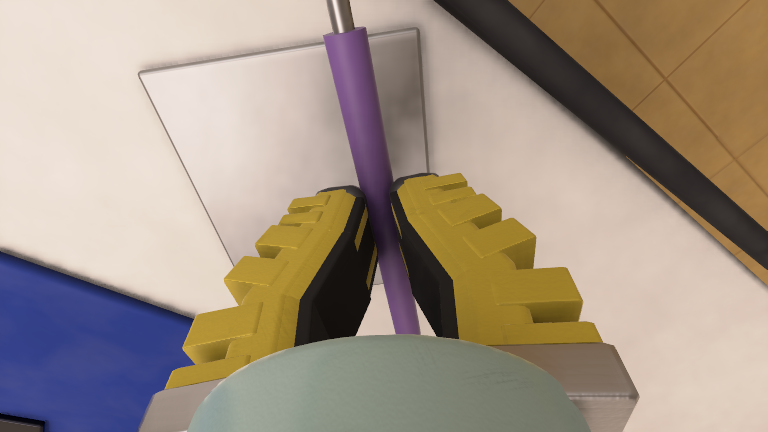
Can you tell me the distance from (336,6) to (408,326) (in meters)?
0.12

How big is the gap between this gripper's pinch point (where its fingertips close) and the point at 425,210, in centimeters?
2.6

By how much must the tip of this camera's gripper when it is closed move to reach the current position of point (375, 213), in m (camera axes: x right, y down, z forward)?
(-0.003, -0.007, 0.001)

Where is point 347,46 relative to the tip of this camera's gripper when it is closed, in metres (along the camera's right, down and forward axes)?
(-0.009, -0.051, -0.029)

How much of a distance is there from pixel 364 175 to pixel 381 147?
11 mm

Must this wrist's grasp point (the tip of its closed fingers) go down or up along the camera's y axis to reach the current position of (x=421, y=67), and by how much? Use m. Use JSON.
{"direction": "up", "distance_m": 0.071}

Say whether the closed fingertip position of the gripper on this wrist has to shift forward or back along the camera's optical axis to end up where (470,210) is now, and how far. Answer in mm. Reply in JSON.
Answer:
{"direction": "back", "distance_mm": 26}

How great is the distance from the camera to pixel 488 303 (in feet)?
0.22

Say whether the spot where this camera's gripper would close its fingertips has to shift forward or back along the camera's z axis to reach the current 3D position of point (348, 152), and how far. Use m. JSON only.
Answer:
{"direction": "forward", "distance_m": 0.049}

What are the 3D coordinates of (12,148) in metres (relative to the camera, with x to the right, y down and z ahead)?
(-0.174, -0.032, 0.162)

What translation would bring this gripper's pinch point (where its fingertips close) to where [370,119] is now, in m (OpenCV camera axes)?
(-0.004, -0.035, -0.017)

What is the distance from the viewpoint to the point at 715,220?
0.638 feet

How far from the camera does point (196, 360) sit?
7.4cm

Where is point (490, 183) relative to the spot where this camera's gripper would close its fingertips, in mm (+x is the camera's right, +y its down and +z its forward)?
(58, -24, 68)

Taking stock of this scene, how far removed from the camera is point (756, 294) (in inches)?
9.76

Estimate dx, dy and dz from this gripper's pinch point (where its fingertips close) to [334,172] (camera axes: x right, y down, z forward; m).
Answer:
(-0.025, -0.028, 0.055)

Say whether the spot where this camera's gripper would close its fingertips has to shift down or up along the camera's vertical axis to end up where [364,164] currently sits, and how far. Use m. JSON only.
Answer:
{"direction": "up", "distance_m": 0.023}

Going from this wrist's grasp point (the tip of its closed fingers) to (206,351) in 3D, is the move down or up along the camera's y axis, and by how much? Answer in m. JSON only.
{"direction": "down", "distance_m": 0.022}

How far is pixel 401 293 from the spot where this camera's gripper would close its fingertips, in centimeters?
3.5
